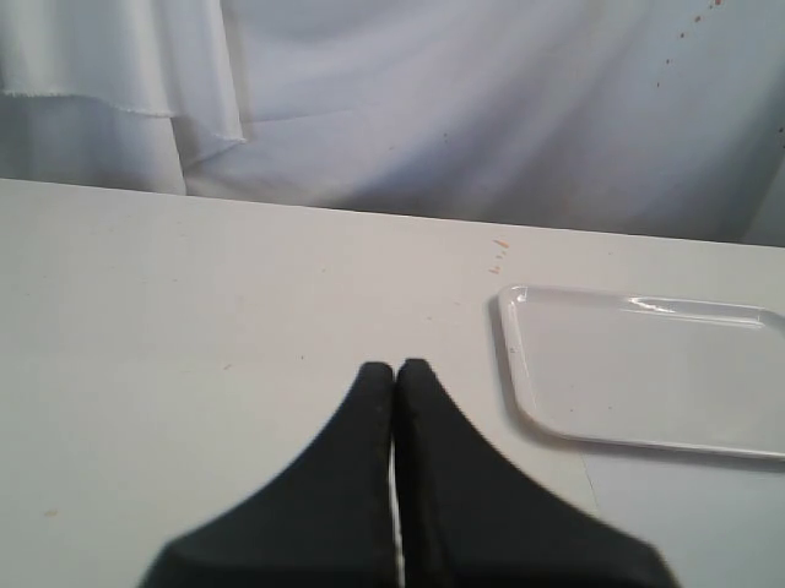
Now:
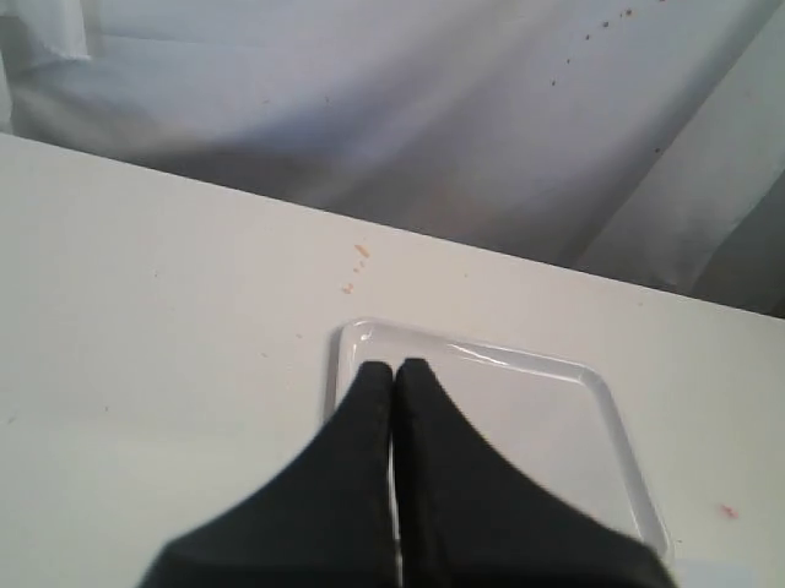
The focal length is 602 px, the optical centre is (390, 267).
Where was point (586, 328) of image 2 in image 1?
[753, 282]
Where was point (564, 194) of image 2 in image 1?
[695, 189]
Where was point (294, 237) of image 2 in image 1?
[436, 238]
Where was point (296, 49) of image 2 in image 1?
[412, 97]
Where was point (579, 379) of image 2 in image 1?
[758, 319]
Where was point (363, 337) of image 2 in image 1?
[519, 298]
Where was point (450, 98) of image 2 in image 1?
[559, 114]
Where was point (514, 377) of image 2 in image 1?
[684, 323]
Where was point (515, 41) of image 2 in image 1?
[612, 47]
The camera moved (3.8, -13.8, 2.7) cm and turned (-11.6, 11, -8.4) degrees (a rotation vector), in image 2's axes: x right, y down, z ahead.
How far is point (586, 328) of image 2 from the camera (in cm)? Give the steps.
Match in image 1: (753, 282)
Lens distortion: small
Without the rotation = (753, 282) rotated by (11.6, -11, 8.4) degrees = (615, 204)
Shift in y = 204 − 328 = -124 px
Pixels from centre = 204 − 267 = -63 px
Depth = (focal length × move down − pixels from centre × move ahead) / shift = (602 × (-13.8) − (-63) × 2.7) / (-124) = (-8307.6 − (-170.1)) / (-124) = -8137.5 / (-124) = 65.6 cm
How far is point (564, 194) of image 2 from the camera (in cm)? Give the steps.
Match in image 1: (695, 189)
Lens distortion: small
Without the rotation = (695, 189) rotated by (11.6, -11, 8.4) degrees = (586, 108)
Shift in y = 108 − 194 = -86 px
Pixels from centre = 108 − 267 = -159 px
Depth = (focal length × move down − pixels from centre × move ahead) / shift = (602 × (-13.8) − (-159) × 2.7) / (-86) = (-8307.6 − (-429.3)) / (-86) = -7878.3 / (-86) = 91.6 cm
